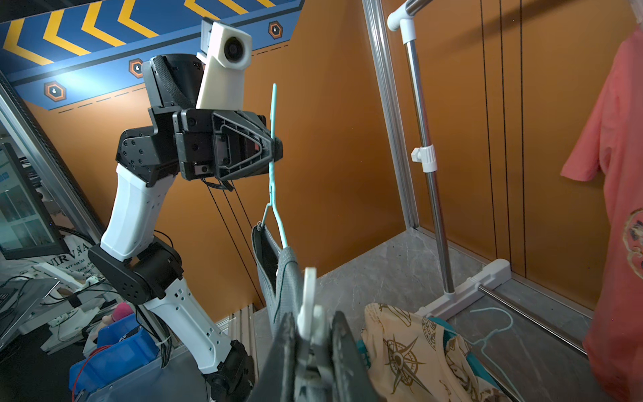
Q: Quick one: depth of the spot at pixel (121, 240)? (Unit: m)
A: Estimated at 0.378 m.
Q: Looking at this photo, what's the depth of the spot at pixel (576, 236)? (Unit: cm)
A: Depth: 47.2 cm.
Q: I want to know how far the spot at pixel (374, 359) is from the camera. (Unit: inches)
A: I'd say 17.3 in.
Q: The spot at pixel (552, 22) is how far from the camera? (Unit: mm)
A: About 391 mm from the camera.
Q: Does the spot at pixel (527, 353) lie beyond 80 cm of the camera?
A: no
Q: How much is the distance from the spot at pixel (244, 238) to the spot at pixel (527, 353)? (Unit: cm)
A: ~77.2 cm
